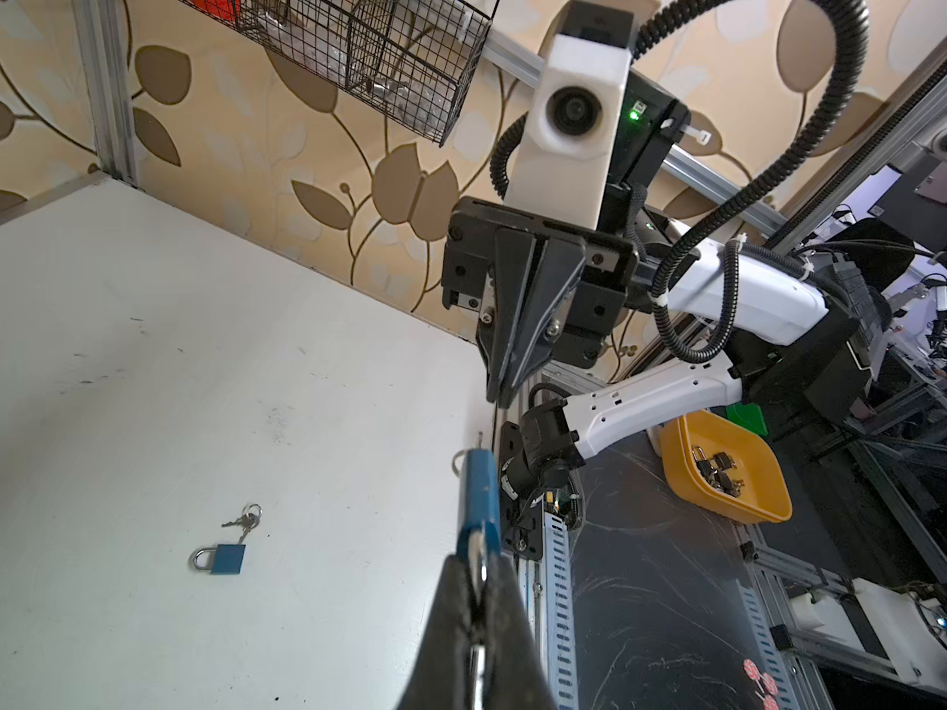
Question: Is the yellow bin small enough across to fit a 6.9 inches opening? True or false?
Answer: False

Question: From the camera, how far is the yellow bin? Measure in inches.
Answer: Around 32.1 inches

